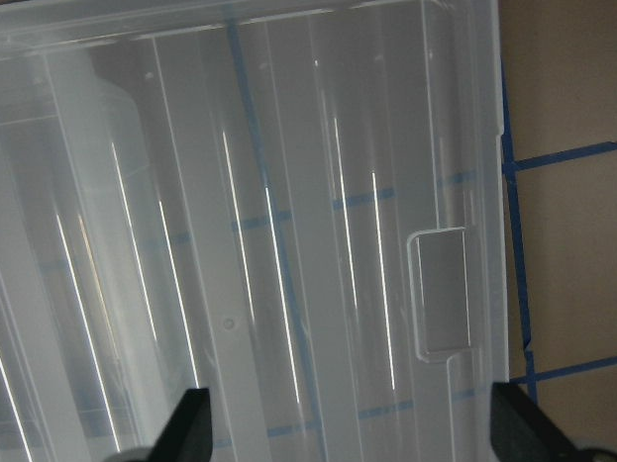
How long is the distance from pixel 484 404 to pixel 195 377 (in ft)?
0.785

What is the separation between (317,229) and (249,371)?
0.426 ft

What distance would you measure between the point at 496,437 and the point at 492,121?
0.219 meters

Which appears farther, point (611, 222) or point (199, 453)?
point (611, 222)

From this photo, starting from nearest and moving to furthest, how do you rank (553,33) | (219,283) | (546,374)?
1. (219,283)
2. (553,33)
3. (546,374)

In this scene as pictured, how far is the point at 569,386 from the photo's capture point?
51.4cm

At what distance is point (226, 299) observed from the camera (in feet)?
1.170

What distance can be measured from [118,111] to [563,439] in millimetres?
311

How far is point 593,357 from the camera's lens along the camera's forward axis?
0.507 metres

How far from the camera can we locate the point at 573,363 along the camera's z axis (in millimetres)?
508

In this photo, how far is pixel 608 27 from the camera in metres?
0.428

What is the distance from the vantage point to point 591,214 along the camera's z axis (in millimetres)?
469

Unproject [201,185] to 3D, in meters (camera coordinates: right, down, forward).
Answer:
(-0.077, -0.033, 0.334)

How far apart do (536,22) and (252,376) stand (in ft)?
1.343

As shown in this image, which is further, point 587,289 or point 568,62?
point 587,289

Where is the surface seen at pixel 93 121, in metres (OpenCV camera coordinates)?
(-0.147, -0.075, 0.317)

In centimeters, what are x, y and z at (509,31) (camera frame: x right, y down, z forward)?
(18.8, -18.7, 42.7)

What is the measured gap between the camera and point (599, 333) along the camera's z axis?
1.641 feet

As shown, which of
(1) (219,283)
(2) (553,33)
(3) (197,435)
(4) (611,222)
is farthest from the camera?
(4) (611,222)

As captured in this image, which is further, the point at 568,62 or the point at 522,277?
the point at 522,277

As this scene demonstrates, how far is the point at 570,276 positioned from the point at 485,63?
0.304 m

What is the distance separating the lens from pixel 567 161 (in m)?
0.456

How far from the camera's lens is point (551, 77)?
0.437 meters
